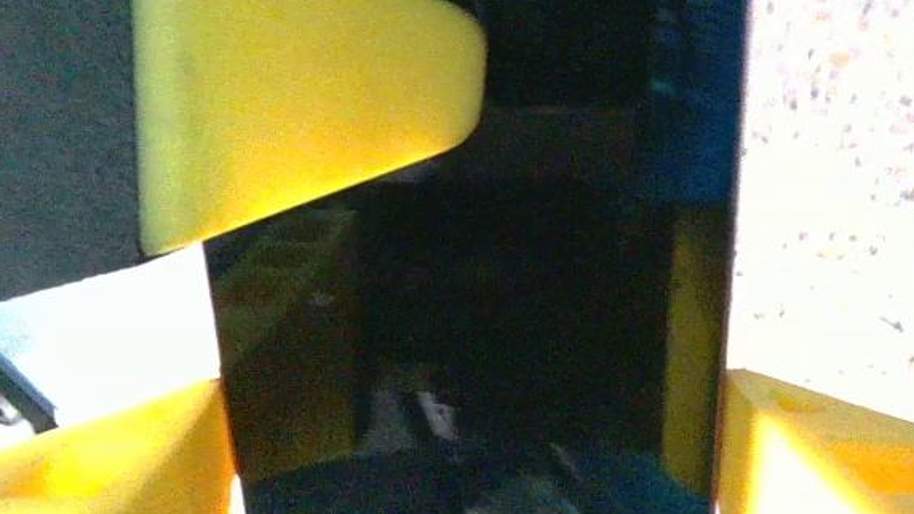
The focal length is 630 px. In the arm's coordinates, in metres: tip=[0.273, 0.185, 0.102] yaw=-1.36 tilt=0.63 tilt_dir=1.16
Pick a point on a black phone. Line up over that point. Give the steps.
Black phone: at (545, 270)
Where the gripper would land: (476, 412)
Gap right in the picture ≈ 0.012 m
Gap up in the picture ≈ 0.024 m
Picture right, in the arm's axes = (cos(yaw), sin(yaw)) = (cos(-1.36), sin(-1.36)) = (0.209, -0.978)
Picture up, in the arm's axes = (-sin(yaw), cos(yaw)) = (0.978, 0.209)
Move = gap right × picture right + gap up × picture up = 0.012 × (0.209, -0.978) + 0.024 × (0.978, 0.209) = (0.026, -0.007) m
New position = tip + move = (0.273, 0.185) + (0.026, -0.007) = (0.299, 0.178) m
Length of the move = √(0.026² + (-0.007)²) = 0.027 m
Lined up already (within 0.02 m)? 0.027 ≥ 0.02, so no
